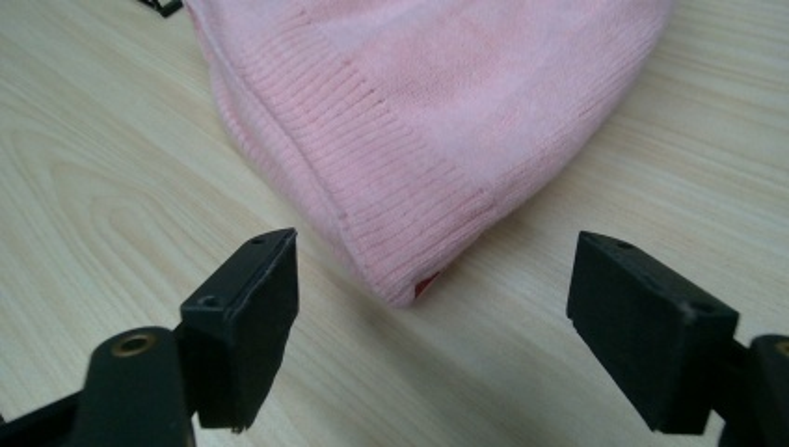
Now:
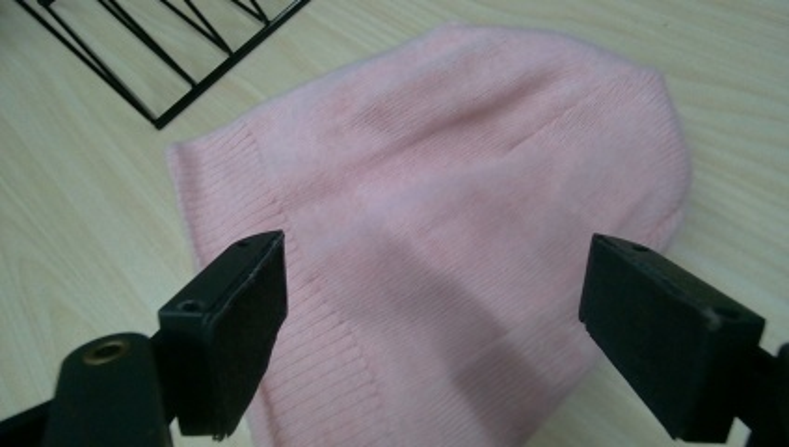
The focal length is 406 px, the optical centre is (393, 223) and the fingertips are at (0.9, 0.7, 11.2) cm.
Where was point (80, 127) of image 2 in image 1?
[78, 25]
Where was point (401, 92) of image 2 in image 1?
out of view
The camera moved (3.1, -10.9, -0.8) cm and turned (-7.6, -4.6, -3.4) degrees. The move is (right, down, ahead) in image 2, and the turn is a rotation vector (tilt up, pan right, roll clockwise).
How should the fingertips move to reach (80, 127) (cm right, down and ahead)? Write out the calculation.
In image 1: (78, 25)
Lens distortion: small
Without the rotation = (78, 25) rotated by (7.6, 4.6, 3.4) degrees = (119, -51)
Parallax in y = -51 − 127 = -178 px
Pixels from centre = -51 − 223 = -274 px
Depth = (focal length × move down − pixels from centre × move ahead) ÷ parallax = (406 × (-10.9) − (-274) × (-0.8)) ÷ (-178) = (-4425.4 − 219.2) ÷ (-178) = -4644.6 ÷ (-178) = 26.1 cm
Right of the camera ≈ -20.3 cm
Down from the camera ≈ -6.2 cm
From the fingertips = (right, down, depth) − fingertips = (-20.3, -6.2, 26.1) − (0.9, 0.7, 11.2) = (-21.2, -6.9, 14.9) cm
If I closed now, would that point be between the fingertips? no
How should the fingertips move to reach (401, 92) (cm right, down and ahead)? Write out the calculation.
In image 1: out of view, so can't triangulate
Depth ≈ 19.6 cm
Right of the camera = (x − centre x) × depth ÷ focal length = (401 − 393) × 19.6 ÷ 406 = 0.4 cm
Down from the camera = (y − centre y) × depth ÷ focal length = (92 − 223) × 19.6 ÷ 406 = -6.3 cm
From the fingertips = (right, down, depth) − fingertips = (0.4, -6.3, 19.6) − (0.9, 0.7, 11.2) = (-0.5, -7.0, 8.4) cm
If I closed now, would that point be between the fingertips? no
